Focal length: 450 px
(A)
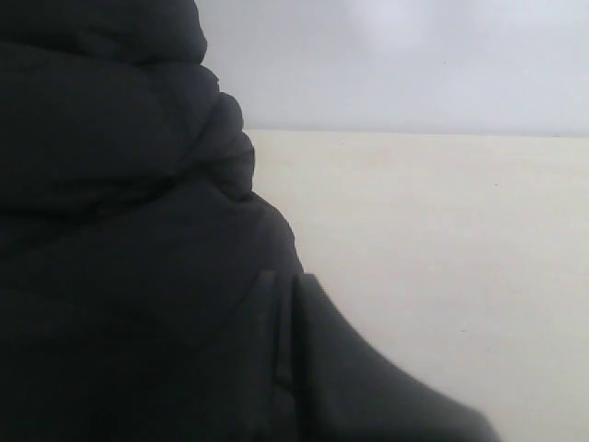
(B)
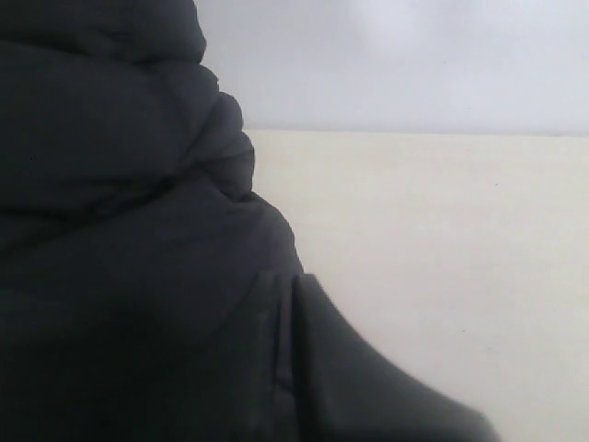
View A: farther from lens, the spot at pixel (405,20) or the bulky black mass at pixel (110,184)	The spot at pixel (405,20).
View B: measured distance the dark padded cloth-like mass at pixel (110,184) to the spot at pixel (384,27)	54 cm.
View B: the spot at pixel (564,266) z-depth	44 cm.
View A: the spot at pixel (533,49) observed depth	62 cm.
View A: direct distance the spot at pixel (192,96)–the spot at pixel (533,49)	59 cm.
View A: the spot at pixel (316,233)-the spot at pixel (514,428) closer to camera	The spot at pixel (514,428).
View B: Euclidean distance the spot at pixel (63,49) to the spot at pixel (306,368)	12 cm.
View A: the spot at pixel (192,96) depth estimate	18 cm.
